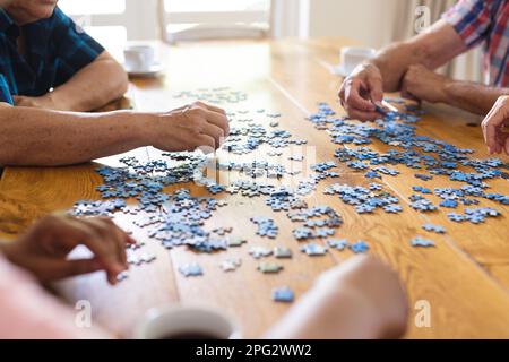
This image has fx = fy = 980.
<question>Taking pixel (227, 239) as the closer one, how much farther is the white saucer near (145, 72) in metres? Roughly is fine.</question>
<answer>Roughly 1.4 m.</answer>
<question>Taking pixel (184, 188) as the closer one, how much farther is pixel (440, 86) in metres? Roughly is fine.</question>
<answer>Roughly 0.7 m.</answer>
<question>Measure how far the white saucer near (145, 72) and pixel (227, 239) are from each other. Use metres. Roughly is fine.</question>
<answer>Roughly 1.5 m.</answer>
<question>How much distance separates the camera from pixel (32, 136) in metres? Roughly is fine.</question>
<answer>Roughly 3.0 m.</answer>
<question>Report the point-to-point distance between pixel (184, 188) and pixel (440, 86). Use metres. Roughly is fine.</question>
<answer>Roughly 1.2 m.</answer>
